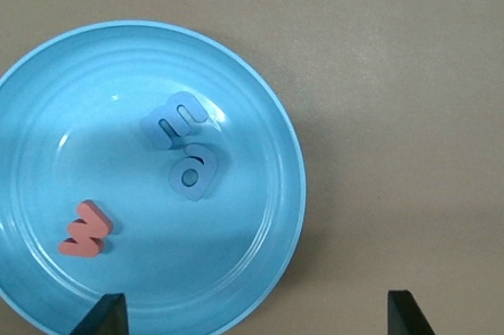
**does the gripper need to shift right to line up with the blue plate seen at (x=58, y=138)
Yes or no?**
no

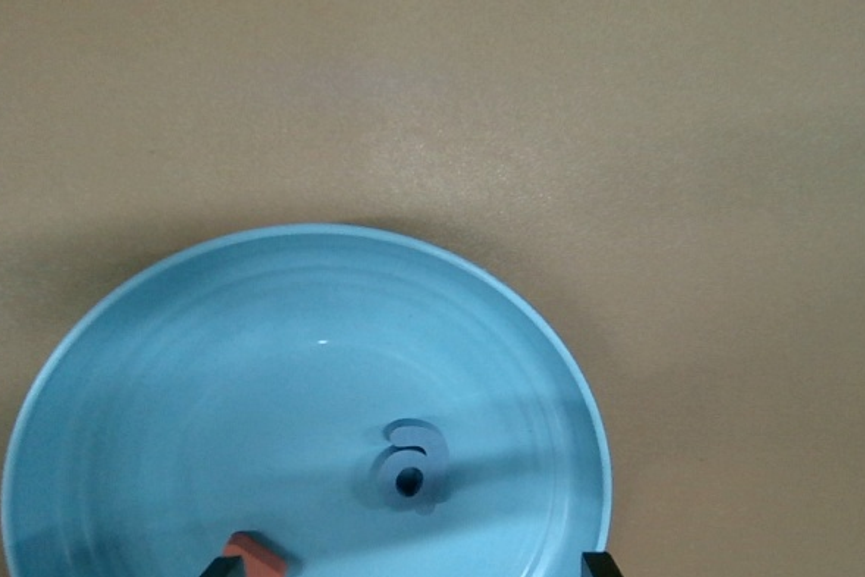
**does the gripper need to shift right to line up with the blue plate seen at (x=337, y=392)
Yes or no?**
no

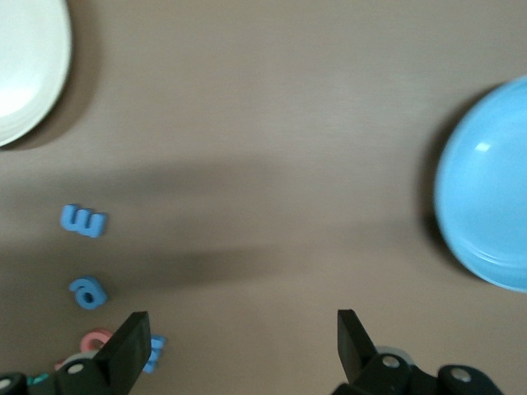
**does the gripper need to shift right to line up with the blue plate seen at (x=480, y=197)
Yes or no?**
yes

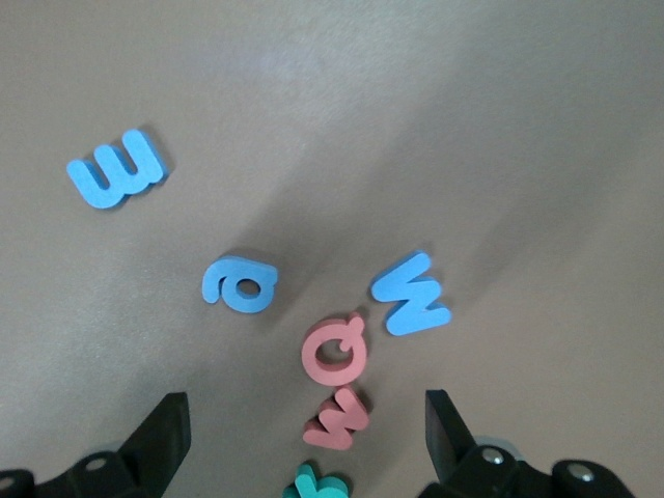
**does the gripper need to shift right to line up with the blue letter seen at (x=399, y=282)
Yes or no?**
yes

